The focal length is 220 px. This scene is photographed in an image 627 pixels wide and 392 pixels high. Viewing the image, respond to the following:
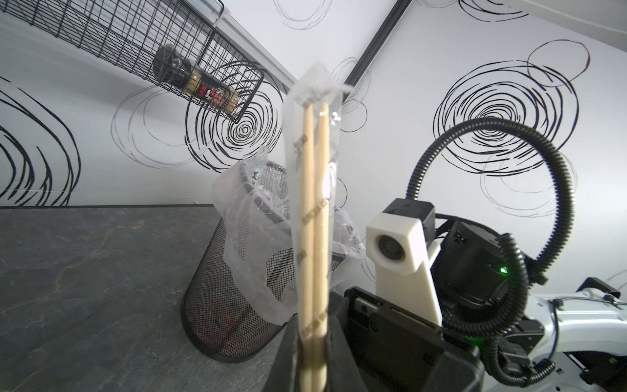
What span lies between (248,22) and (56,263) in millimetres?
516

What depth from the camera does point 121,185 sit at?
0.480 meters

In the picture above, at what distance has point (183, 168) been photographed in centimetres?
56.9

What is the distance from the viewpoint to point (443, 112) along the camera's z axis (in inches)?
27.73

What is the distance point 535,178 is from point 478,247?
0.653 meters

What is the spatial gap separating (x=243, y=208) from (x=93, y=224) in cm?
35.3

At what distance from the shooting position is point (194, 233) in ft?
1.791

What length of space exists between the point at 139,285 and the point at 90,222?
15.6 centimetres

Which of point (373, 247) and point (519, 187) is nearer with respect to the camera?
point (373, 247)

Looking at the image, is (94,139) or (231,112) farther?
(94,139)

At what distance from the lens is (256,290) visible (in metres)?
0.283

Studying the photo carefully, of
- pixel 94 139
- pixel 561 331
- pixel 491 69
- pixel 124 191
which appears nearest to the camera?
pixel 561 331

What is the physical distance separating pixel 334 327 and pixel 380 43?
0.924 metres

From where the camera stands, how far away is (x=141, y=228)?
460mm

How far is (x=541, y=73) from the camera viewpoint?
606mm

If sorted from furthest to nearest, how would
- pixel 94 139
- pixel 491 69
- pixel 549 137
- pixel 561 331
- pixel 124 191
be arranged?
pixel 491 69 → pixel 549 137 → pixel 124 191 → pixel 94 139 → pixel 561 331

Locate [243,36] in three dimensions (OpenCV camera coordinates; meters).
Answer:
(-0.137, -0.295, 0.436)

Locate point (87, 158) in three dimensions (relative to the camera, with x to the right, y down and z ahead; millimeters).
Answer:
(-426, -66, 410)

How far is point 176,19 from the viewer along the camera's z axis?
0.355m

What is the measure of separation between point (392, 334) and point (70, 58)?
532mm

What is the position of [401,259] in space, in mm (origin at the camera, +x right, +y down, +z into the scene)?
(56, 38, 140)

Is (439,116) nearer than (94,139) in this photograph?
No

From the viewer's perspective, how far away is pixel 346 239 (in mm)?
383
